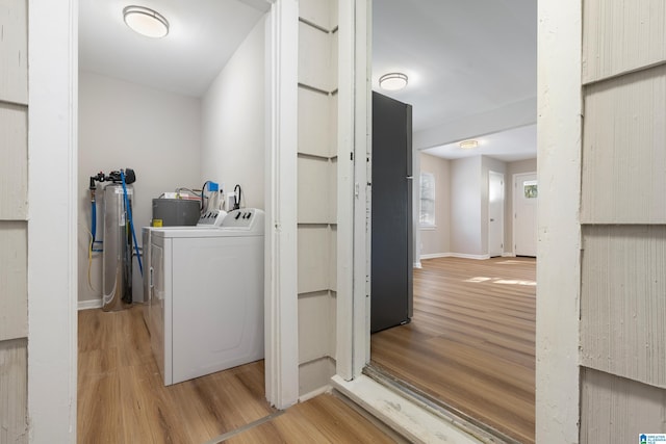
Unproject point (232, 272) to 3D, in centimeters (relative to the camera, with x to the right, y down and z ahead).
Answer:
(-60, 30, 169)

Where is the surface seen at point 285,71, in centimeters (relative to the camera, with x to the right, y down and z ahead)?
(-21, -68, 128)

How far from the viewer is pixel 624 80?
631 mm

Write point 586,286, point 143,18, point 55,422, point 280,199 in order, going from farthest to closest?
point 143,18, point 280,199, point 55,422, point 586,286

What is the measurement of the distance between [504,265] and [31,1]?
21.3 ft

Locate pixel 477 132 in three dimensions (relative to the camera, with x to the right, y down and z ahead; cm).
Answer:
(227, -141, 446)

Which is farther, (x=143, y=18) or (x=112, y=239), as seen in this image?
(x=112, y=239)

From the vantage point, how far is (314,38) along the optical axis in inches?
54.7

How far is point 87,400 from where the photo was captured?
4.41ft

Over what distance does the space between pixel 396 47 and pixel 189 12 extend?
5.89ft

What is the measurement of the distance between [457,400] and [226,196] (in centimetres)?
236

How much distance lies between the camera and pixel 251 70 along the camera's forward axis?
227 cm

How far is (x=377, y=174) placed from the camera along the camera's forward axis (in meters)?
2.02

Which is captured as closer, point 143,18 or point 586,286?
point 586,286

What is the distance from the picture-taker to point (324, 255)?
1.42 meters

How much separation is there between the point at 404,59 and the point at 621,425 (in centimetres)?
317

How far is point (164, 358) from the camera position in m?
1.50

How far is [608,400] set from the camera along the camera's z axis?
657mm

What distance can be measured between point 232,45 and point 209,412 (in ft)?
8.91

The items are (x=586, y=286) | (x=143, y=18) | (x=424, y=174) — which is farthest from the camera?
(x=424, y=174)

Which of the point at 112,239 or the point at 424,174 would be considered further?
the point at 424,174

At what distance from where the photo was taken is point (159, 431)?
3.79 ft

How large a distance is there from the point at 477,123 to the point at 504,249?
418cm
